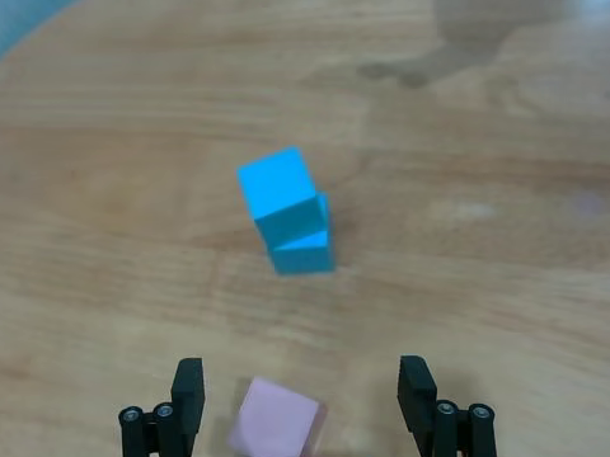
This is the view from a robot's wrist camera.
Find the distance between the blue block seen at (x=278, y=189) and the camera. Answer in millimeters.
Roughly 221 mm.

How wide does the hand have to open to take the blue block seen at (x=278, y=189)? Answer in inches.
Just about 1.2 in.

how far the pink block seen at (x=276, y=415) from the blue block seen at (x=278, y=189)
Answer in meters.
~0.096 m

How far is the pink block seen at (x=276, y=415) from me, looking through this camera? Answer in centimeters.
Close to 20.5 cm.

